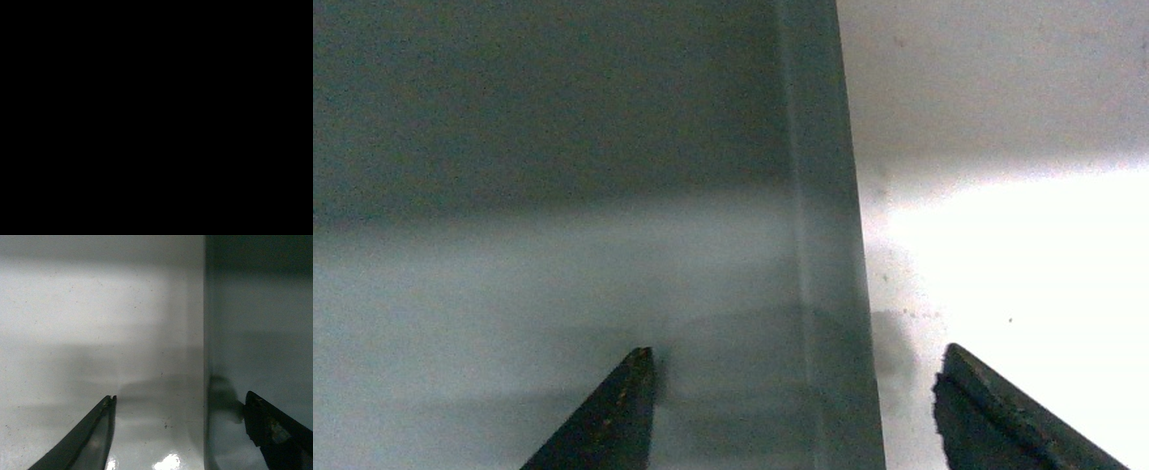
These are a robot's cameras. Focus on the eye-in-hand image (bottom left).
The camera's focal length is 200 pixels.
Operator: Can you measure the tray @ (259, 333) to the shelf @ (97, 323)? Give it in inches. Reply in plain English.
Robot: The tray @ (259, 333) and the shelf @ (97, 323) sit about 3.5 in from each other.
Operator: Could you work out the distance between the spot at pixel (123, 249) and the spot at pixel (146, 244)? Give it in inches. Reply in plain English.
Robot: Between the spot at pixel (123, 249) and the spot at pixel (146, 244), the distance is 0.5 in.
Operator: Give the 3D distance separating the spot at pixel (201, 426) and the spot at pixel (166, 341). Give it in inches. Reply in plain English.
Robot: The Euclidean distance from the spot at pixel (201, 426) to the spot at pixel (166, 341) measures 1.9 in.
